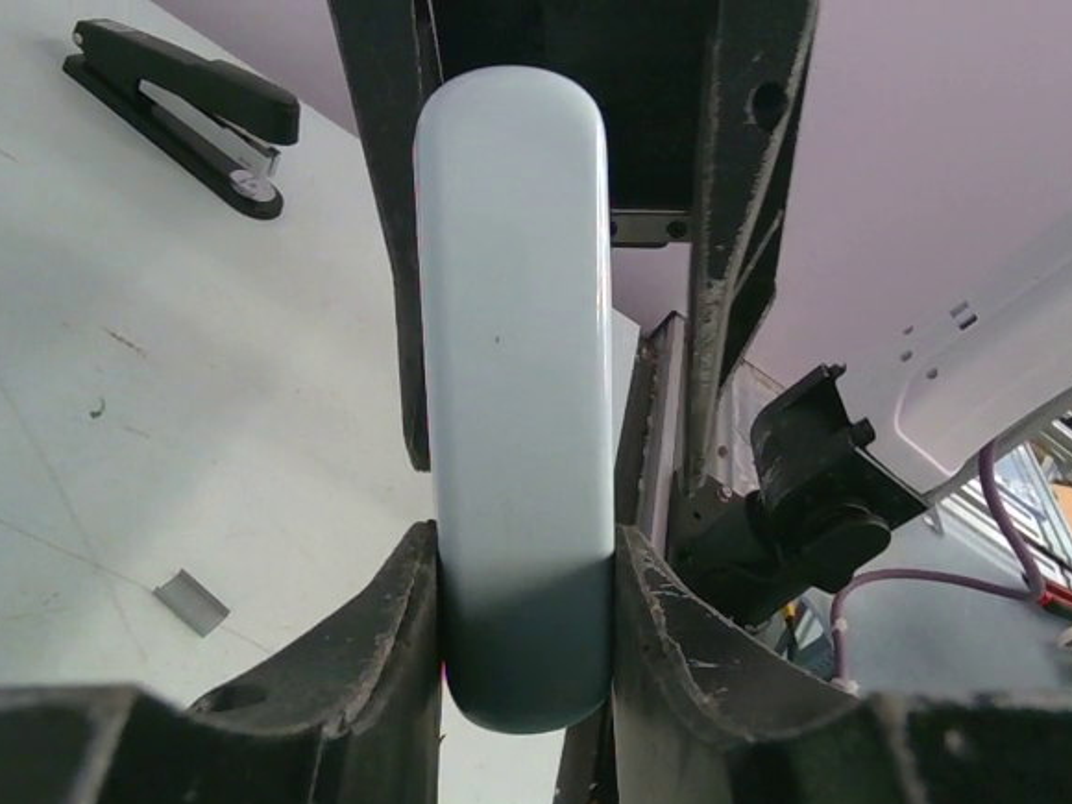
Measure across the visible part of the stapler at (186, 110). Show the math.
True span ≈ 13.7 cm
Endpoints: (79, 54), (278, 159)
Apparent span = √((278 - 79)² + (159 - 54)²) = 225 px
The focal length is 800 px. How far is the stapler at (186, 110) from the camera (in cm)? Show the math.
Depth = focal length · true span / apparent span = 800 · 13.7 / 225 = 48.7 cm
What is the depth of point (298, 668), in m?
0.082
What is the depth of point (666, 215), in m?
0.218
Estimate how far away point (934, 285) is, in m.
0.668
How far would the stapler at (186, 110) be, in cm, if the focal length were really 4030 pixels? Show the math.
Depth = focal length · true span / apparent span = 4030 · 13.7 / 225 = 245.4 cm
